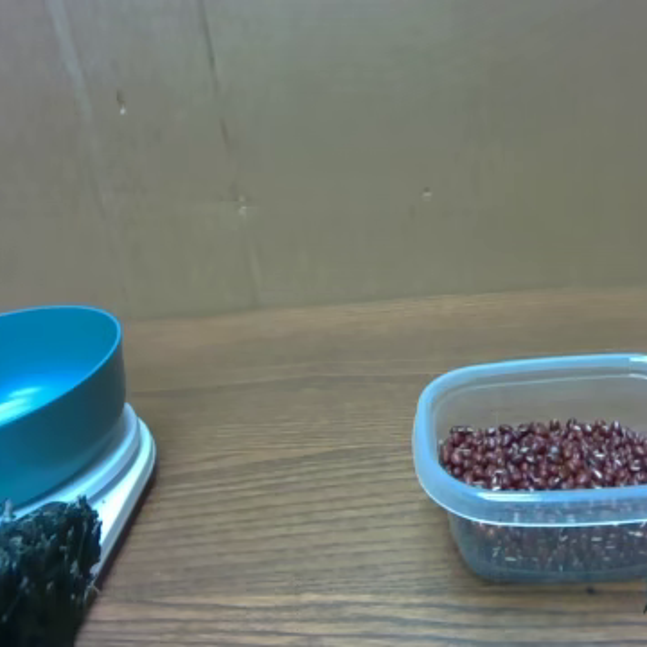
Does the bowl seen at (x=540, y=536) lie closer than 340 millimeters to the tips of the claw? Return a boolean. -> True
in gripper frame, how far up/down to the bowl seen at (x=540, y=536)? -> Down: 128 millimeters
